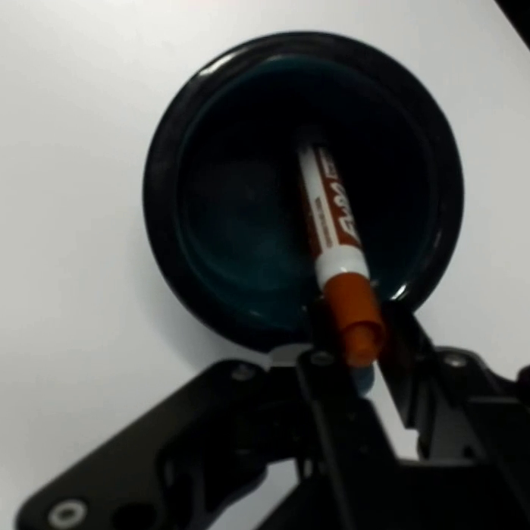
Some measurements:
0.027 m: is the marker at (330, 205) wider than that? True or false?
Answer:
false
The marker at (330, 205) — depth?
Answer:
17.9 cm
